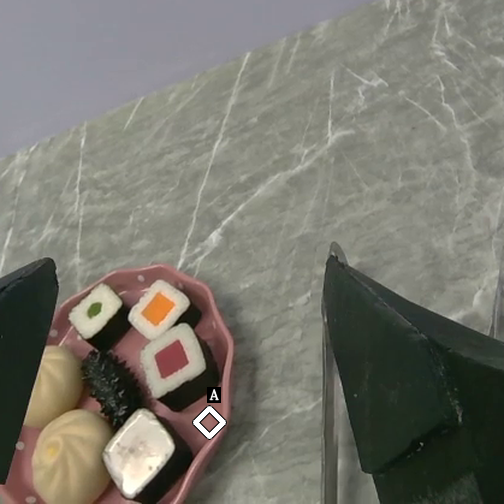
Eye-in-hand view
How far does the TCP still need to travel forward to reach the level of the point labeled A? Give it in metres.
0.006 m.

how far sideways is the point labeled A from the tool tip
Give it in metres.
0.009 m to the right.

